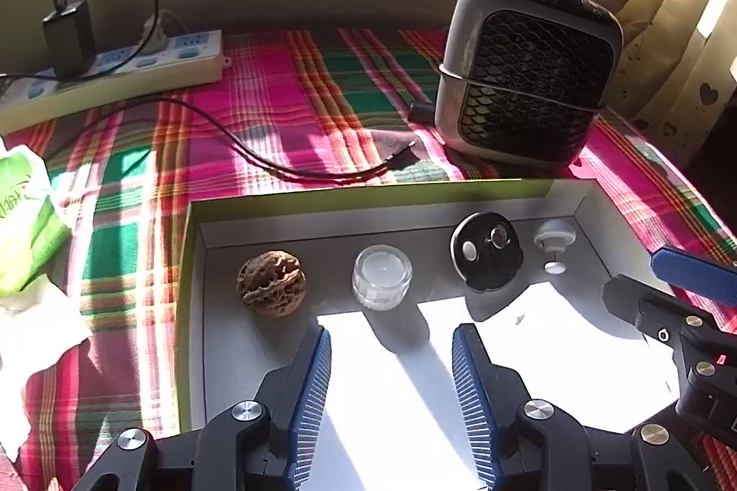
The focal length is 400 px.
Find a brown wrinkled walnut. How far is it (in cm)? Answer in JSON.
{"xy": [270, 289], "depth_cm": 15.7}
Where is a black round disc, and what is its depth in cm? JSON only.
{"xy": [487, 251], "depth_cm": 20.1}
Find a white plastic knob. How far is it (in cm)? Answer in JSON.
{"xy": [553, 239], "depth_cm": 21.4}
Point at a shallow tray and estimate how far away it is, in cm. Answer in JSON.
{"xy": [211, 311], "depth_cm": 17.0}
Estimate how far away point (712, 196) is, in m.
0.733
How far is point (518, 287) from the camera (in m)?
0.208
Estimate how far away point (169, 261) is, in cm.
18.4
